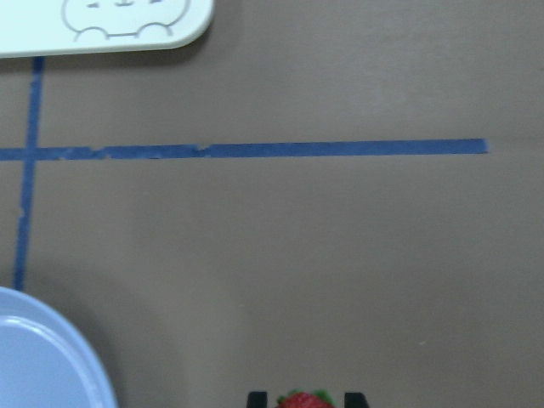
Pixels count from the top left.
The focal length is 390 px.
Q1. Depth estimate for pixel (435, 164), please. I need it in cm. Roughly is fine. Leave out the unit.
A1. 26

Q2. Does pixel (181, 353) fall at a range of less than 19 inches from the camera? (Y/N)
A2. Y

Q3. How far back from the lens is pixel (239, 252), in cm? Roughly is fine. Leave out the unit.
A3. 26

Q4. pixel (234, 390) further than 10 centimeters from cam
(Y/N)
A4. Y

